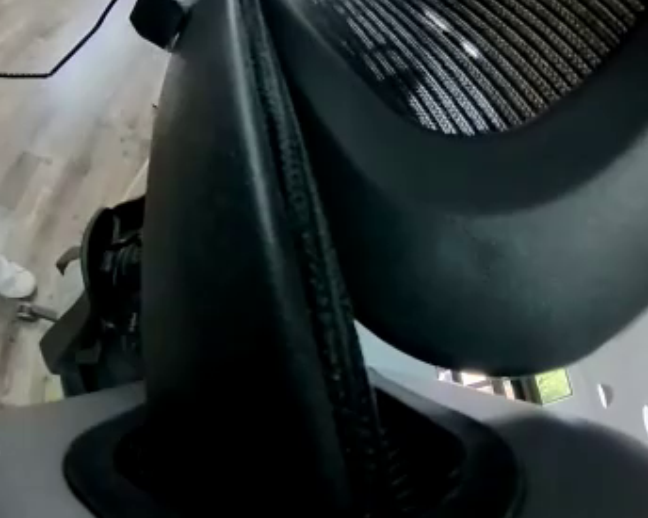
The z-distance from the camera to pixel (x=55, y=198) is 74.5 centimeters.
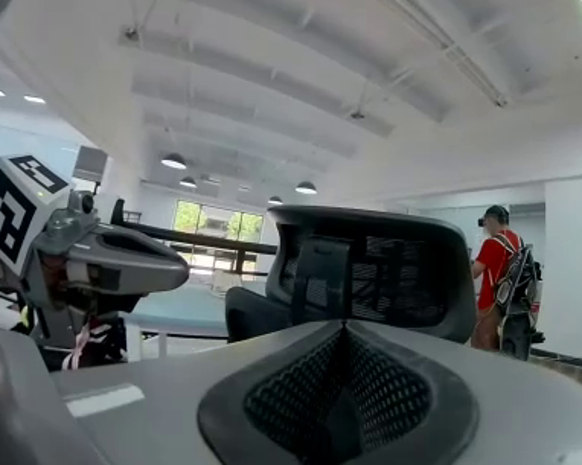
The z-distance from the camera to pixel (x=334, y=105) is 353.4 centimeters.
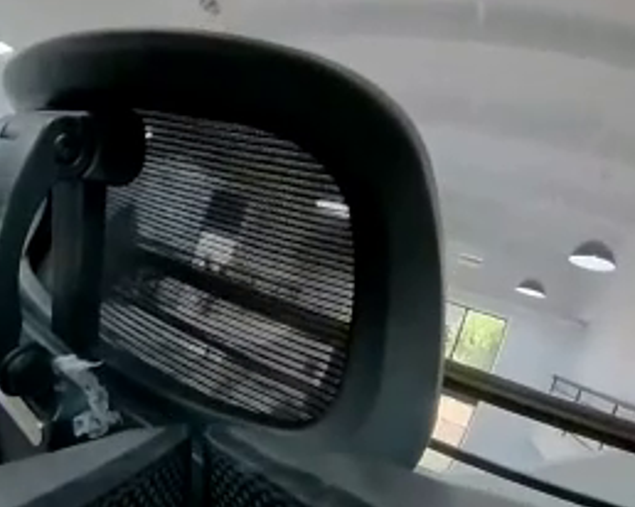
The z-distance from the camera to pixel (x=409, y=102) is 395.1 centimeters.
